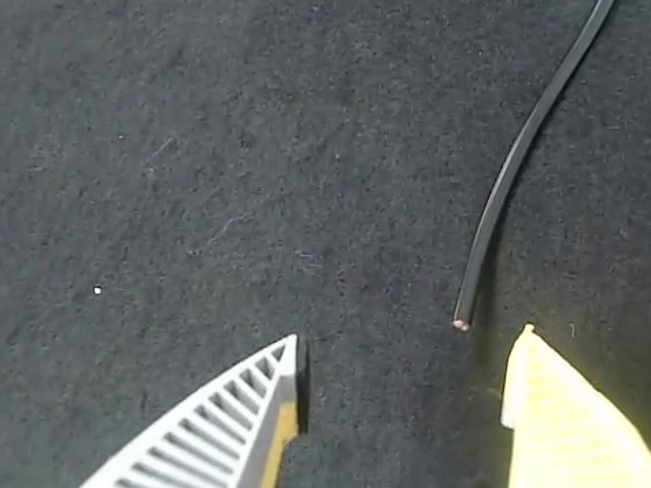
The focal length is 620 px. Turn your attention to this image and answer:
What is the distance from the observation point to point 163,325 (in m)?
0.19

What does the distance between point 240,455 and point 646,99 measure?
6.51 inches

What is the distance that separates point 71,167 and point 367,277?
4.39 inches

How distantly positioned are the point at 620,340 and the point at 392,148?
87mm

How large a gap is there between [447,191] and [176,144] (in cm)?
9.3

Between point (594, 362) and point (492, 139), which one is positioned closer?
point (594, 362)

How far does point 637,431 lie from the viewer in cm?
16.1

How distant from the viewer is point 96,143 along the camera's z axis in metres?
0.22

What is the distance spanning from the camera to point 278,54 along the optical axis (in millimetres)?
218

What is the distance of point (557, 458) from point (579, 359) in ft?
0.27

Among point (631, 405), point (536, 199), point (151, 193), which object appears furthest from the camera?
point (151, 193)

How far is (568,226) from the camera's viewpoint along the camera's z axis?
181 millimetres

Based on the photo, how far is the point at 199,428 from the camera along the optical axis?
9.7cm

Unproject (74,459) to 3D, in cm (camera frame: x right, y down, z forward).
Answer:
(-7.3, 6.3, 18.5)

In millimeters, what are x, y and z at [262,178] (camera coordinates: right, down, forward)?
(-21, -21, 204)

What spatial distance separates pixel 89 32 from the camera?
9.30 inches

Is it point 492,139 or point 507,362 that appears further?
point 492,139

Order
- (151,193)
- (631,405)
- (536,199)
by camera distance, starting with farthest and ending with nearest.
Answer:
(151,193) → (536,199) → (631,405)

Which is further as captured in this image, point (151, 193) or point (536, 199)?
point (151, 193)

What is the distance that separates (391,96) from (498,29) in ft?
0.14

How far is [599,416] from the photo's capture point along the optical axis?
0.10 meters

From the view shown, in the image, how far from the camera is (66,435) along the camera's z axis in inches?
7.38

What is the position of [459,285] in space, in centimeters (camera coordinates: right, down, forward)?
(3.9, 1.2, 18.1)
